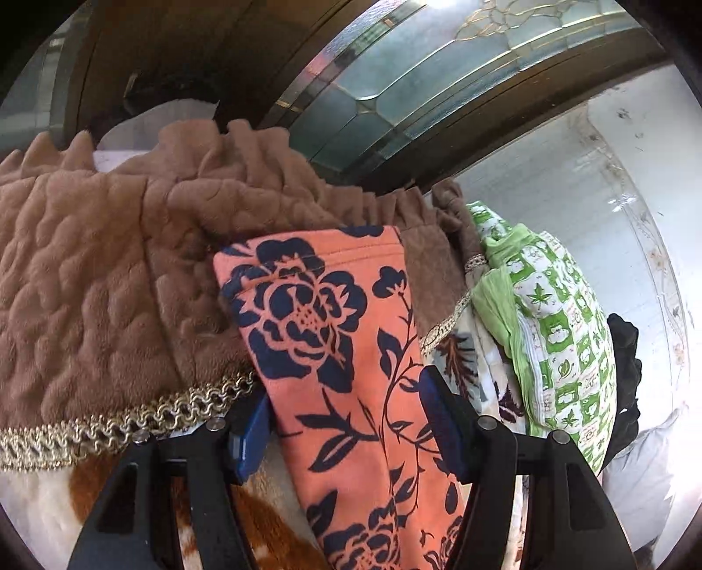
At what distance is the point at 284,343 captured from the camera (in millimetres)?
98

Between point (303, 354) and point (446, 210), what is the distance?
313mm

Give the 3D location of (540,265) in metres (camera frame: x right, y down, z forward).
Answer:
(0.213, -0.041, 0.244)

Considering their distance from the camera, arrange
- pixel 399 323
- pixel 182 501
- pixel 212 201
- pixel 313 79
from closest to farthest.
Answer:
pixel 182 501 < pixel 212 201 < pixel 399 323 < pixel 313 79

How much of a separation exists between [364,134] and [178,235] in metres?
0.609

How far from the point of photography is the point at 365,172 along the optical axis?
69.8 centimetres

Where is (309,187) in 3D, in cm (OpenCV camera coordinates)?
(-2.3, -6.5, 14.2)

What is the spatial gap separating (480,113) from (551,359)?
0.637m

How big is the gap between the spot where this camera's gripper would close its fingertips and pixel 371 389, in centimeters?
1.4

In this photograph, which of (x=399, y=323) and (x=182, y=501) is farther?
(x=399, y=323)

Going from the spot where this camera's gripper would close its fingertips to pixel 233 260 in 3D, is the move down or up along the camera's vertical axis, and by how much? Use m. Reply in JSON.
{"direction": "up", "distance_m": 0.050}

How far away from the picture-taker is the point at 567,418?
0.242 metres

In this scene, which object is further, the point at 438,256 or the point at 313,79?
the point at 313,79

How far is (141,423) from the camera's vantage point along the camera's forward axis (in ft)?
0.203

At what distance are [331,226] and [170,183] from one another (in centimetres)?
8.8

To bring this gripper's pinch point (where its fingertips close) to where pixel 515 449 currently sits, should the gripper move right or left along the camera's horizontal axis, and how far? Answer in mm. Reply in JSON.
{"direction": "right", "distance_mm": 49}

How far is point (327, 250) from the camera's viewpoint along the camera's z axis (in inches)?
5.01

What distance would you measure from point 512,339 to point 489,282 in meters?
0.073

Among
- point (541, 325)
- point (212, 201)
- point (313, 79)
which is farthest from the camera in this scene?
point (313, 79)

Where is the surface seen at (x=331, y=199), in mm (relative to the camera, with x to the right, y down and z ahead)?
(-12, -63, 158)

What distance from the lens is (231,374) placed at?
0.093 metres

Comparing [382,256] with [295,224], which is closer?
[295,224]

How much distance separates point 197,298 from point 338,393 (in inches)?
2.66

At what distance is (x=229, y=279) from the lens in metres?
0.095

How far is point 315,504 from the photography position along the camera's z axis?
8.4 cm

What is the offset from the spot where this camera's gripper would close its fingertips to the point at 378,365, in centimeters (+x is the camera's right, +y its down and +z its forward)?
(1.5, -0.3, 0.3)

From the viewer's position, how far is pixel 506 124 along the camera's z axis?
55.2 centimetres
